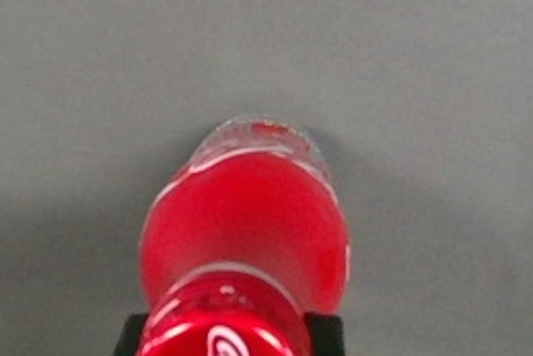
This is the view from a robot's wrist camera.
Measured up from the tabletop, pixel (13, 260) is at 0.000 m.
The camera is 0.316 m above the tabletop.
